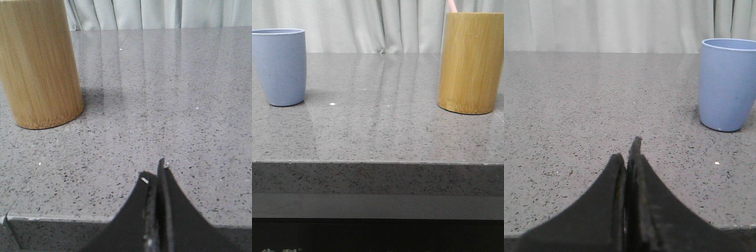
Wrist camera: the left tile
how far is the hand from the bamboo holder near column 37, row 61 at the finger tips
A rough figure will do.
about 20 centimetres
